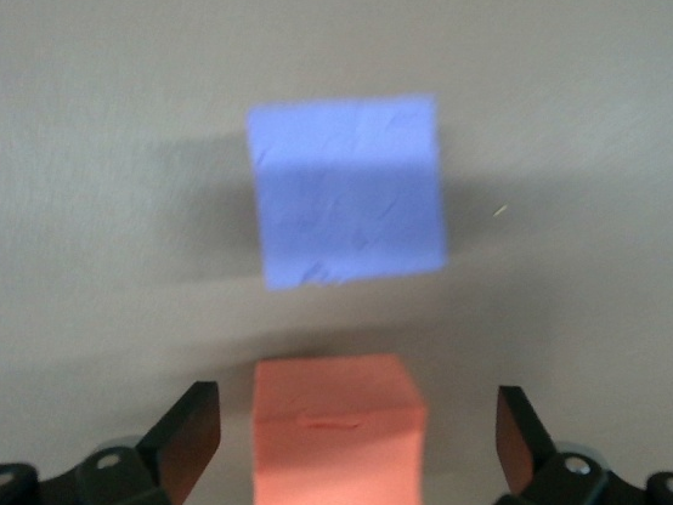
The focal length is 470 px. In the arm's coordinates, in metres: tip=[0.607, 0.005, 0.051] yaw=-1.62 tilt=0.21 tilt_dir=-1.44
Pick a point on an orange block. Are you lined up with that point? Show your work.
Orange block: pixel (340, 431)
Where the gripper would land: (357, 405)
Offset right in the image: about -0.007 m
Offset up in the image: about -0.006 m
Image right, in the arm's axes = (cos(yaw), sin(yaw)) = (cos(-1.62), sin(-1.62)) = (-0.049, -0.999)
Image up, in the arm's axes = (-sin(yaw), cos(yaw)) = (0.999, -0.049)
Move = offset right * image right + offset up * image up = -0.007 * (-0.049, -0.999) + (-0.006) * (0.999, -0.049) = (-0.006, 0.007) m
Goal = tip + move = (0.607, 0.005) + (-0.006, 0.007) = (0.601, 0.012) m
Length of the move = sqrt((-0.006)^2 + 0.007^2) = 0.009 m
Lined up (within 0.02 m)? 0.009 < 0.02, so yes
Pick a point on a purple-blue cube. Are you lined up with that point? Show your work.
Purple-blue cube: pixel (349, 191)
Where the gripper would land: (357, 405)
Offset right in the image: about -0.002 m
Offset up in the image: about 0.077 m
Image right, in the arm's axes = (cos(yaw), sin(yaw)) = (cos(-1.62), sin(-1.62)) = (-0.049, -0.999)
Image up, in the arm's axes = (-sin(yaw), cos(yaw)) = (0.999, -0.049)
Move = offset right * image right + offset up * image up = -0.002 * (-0.049, -0.999) + 0.077 * (0.999, -0.049) = (0.077, -0.002) m
Goal = tip + move = (0.607, 0.005) + (0.077, -0.002) = (0.684, 0.003) m
Length of the move = sqrt(0.077^2 + (-0.002)^2) = 0.077 m
Lined up (within 0.02 m)? 0.077 >= 0.02, so no
